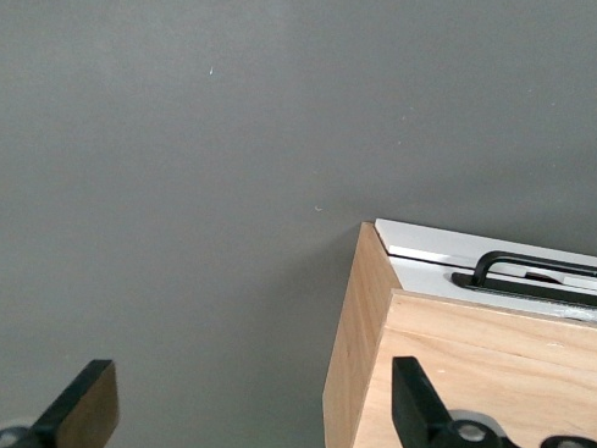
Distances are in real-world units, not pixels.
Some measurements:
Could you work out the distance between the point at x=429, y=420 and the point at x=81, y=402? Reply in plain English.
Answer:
Approximately 91 millimeters.
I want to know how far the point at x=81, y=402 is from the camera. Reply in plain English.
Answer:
Estimated at 126 millimeters.
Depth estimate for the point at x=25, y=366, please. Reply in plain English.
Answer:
Approximately 653 millimeters.
